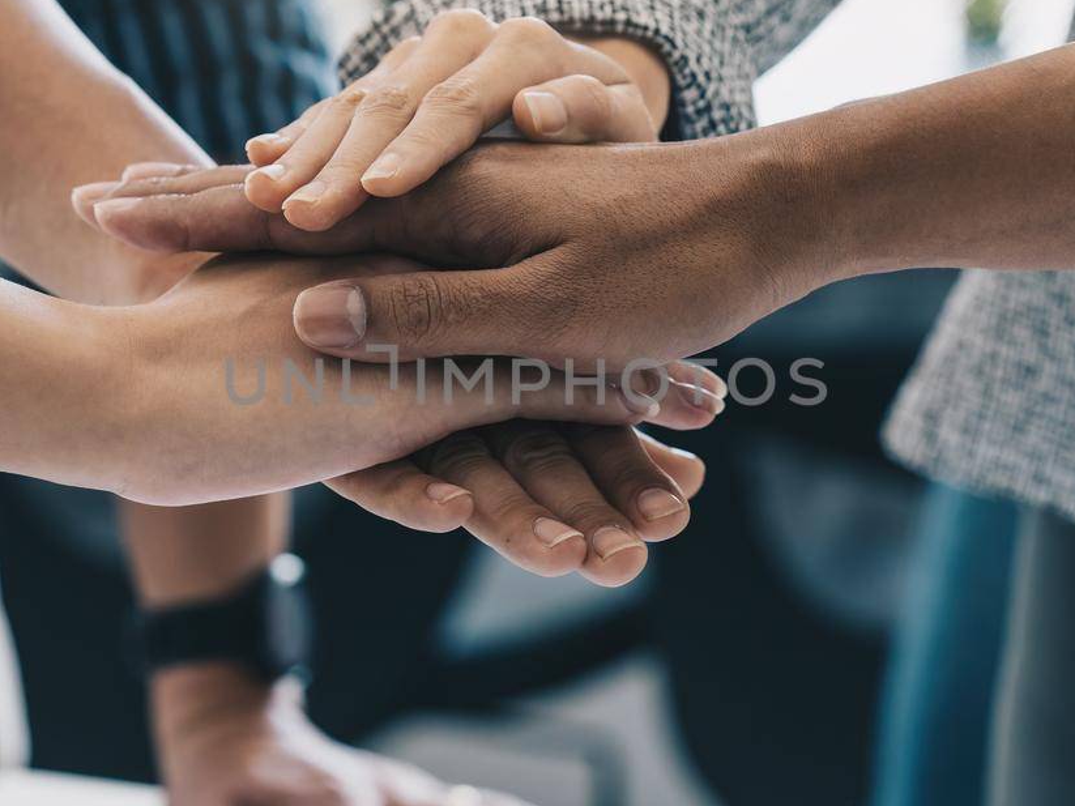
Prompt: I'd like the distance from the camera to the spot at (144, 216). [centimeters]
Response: ~63.9 cm

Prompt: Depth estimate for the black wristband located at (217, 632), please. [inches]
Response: ~33.8 in

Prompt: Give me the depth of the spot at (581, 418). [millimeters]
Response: ~651 mm

